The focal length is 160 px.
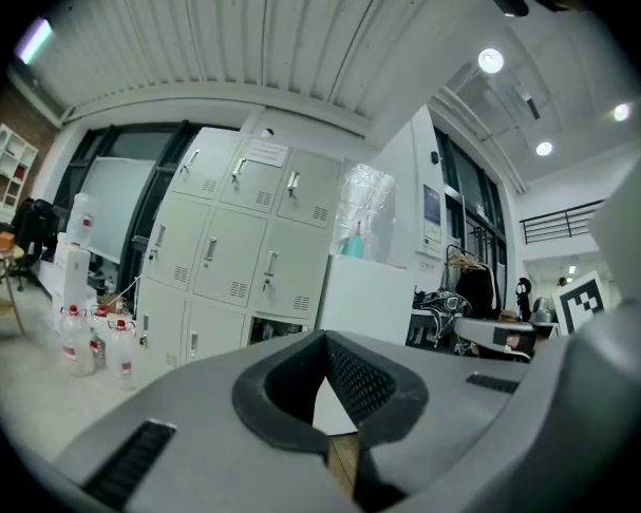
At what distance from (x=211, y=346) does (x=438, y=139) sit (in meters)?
5.08

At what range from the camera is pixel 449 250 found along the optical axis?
5.525 ft

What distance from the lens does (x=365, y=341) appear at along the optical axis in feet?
0.29

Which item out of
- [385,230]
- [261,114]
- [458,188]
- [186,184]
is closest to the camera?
[186,184]

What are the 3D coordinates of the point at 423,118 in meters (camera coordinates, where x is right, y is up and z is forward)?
(1.860, 2.504, 2.005)

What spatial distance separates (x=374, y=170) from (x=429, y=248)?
1139 millimetres

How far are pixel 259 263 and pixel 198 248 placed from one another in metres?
0.30

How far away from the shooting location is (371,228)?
959 mm

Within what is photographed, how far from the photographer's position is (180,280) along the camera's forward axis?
594 mm

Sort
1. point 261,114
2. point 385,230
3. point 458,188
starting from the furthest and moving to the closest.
1. point 458,188
2. point 261,114
3. point 385,230

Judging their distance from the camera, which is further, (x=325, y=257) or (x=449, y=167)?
(x=449, y=167)

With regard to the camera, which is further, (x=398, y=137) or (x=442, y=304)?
(x=398, y=137)

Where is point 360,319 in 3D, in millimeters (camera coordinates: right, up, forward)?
(196, -312, 745)

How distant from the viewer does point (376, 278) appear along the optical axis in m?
0.78

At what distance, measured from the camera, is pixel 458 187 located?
2451 millimetres

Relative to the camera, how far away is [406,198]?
1.57 metres

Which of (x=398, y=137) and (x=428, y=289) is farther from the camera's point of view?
(x=398, y=137)

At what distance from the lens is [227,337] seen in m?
0.63

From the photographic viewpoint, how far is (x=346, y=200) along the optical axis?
0.93 m

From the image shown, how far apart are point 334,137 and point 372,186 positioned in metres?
0.90

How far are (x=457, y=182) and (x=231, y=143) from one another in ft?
12.73

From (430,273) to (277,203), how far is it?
1.71m

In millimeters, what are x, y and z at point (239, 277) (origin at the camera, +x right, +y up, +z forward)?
(-362, -93, 668)
